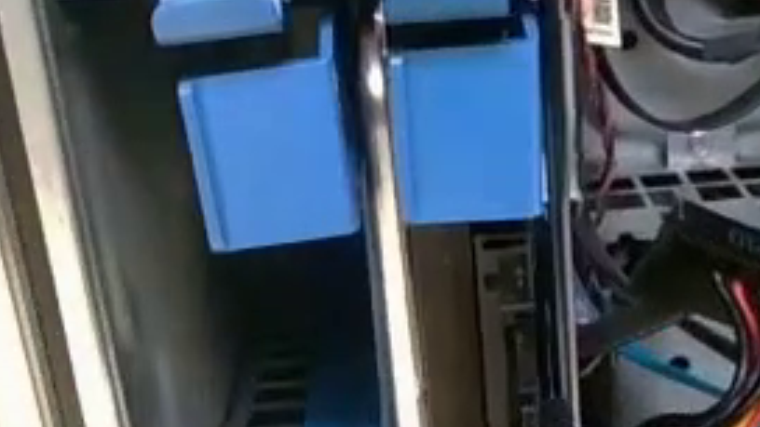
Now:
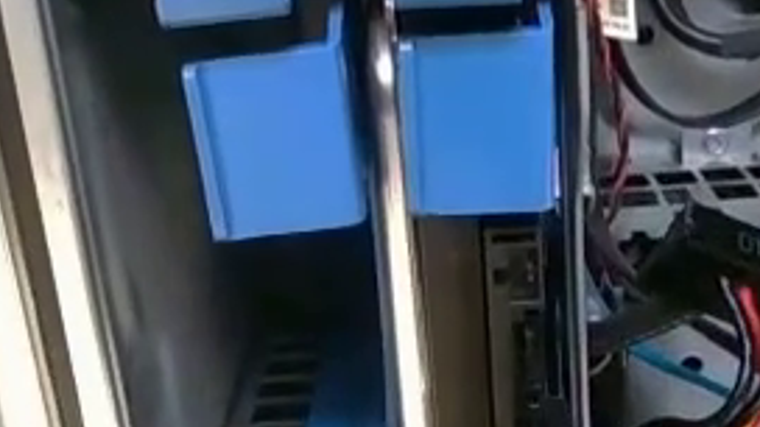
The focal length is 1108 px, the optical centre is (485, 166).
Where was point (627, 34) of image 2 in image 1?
[611, 41]
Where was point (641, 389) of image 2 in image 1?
[629, 389]
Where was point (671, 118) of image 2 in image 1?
[656, 122]
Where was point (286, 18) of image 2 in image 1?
[279, 34]
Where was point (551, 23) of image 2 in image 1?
[537, 34]
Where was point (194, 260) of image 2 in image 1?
[190, 272]
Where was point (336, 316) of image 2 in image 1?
[329, 322]
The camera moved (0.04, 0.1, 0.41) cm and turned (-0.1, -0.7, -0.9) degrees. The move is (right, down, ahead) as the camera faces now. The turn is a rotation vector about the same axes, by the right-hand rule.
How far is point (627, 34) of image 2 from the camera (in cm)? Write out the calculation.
Match in image 1: (611, 41)
Lens distortion: small
Without the rotation = (611, 41) rotated by (0.1, 0.7, 0.9) degrees = (627, 41)
Parallax in y = 41 - 34 = 7 px, too small to triangulate
Depth ~ 25.0 cm
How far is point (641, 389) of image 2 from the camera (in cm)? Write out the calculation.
Match in image 1: (629, 389)
Lens distortion: small
Without the rotation = (629, 389) rotated by (0.1, 0.7, 0.9) degrees = (639, 390)
Parallax in x = 639 - 641 = -2 px, too small to triangulate
Depth ~ 23.4 cm
